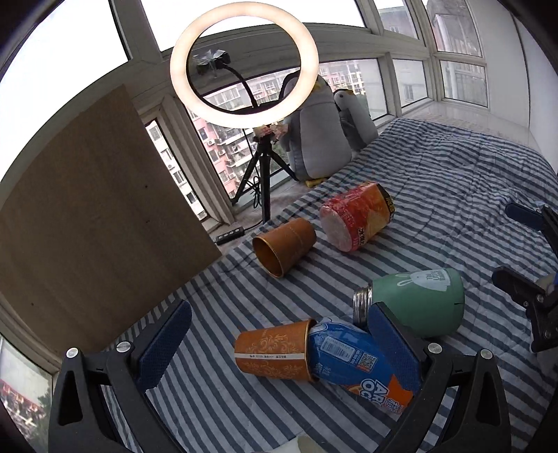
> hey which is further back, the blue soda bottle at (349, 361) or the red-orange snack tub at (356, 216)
red-orange snack tub
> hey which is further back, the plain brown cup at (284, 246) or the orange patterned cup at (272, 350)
plain brown cup
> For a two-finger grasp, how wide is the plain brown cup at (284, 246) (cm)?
6.1
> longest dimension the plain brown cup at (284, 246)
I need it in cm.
10.2
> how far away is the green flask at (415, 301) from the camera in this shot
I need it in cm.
16.9
